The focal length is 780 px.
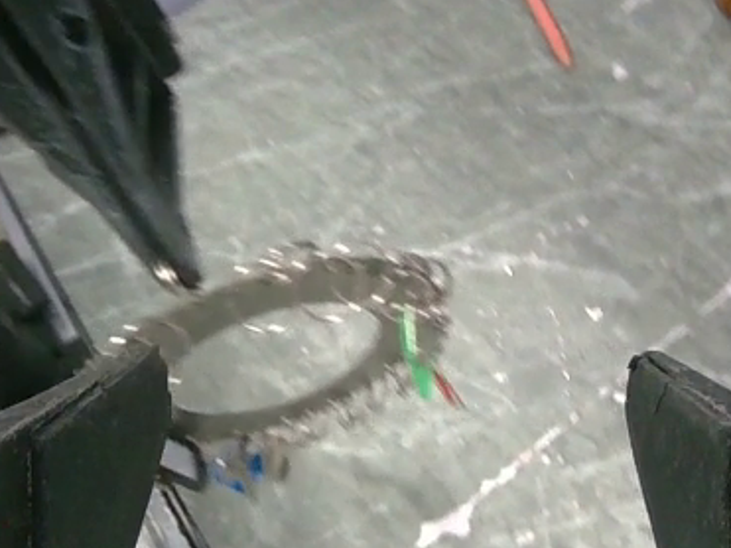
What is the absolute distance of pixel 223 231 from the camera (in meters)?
0.59

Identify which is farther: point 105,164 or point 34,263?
point 34,263

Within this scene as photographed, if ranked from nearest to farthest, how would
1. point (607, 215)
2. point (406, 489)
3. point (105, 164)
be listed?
point (105, 164) → point (406, 489) → point (607, 215)

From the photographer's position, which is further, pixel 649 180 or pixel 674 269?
pixel 649 180

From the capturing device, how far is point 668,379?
0.12 m

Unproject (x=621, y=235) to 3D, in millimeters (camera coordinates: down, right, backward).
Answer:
(-26, 175, -518)

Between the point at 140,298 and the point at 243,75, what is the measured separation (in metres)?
0.21

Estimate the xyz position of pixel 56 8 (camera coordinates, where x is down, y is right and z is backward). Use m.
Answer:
(-0.072, -0.083, -0.215)

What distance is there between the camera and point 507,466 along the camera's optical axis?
1.525ft

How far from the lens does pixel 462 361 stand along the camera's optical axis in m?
0.50

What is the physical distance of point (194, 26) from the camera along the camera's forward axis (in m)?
0.71

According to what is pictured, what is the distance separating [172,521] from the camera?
19.61 inches

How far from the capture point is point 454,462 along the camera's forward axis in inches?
18.63

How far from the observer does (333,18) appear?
0.68 metres

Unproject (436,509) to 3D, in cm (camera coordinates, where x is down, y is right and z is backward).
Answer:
(14.1, 4.3, -46.3)

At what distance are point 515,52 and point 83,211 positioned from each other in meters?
0.37

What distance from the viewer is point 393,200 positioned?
1.881 ft

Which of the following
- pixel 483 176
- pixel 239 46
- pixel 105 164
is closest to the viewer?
pixel 105 164

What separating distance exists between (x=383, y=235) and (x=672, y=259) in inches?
7.91

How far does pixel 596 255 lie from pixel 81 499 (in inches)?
17.87

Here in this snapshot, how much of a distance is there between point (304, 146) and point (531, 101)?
0.590 feet

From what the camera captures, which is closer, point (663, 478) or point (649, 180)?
point (663, 478)

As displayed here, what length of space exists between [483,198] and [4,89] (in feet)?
1.26
